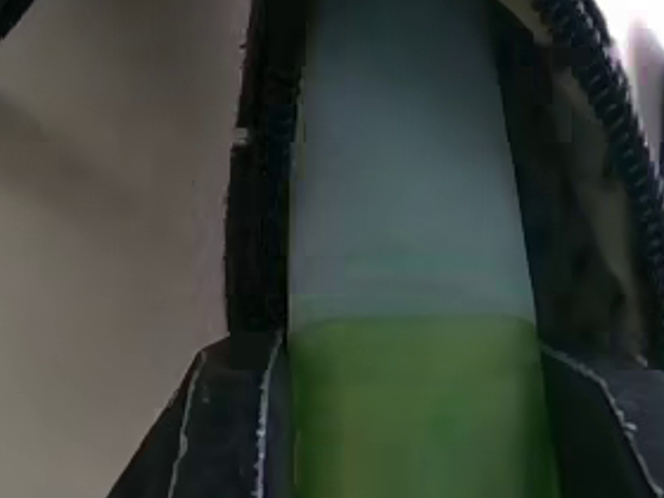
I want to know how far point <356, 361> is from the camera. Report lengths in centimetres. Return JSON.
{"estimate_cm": 9.4}
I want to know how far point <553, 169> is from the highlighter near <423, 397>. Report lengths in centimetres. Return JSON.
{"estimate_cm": 3.3}
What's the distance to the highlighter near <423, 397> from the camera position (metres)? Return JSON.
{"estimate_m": 0.091}
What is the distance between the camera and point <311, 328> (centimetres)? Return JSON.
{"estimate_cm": 9.7}
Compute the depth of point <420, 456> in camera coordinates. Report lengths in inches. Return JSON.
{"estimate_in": 3.5}
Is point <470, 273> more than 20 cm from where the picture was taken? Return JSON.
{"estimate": false}
